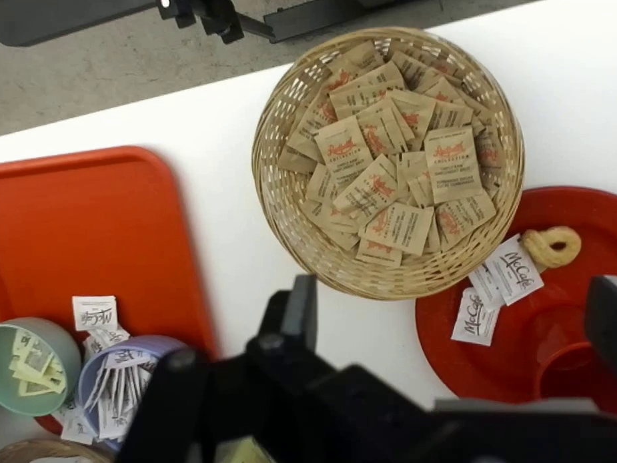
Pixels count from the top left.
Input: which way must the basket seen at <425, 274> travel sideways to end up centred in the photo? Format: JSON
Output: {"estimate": "left"}
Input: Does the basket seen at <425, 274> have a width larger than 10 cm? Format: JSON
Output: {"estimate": true}
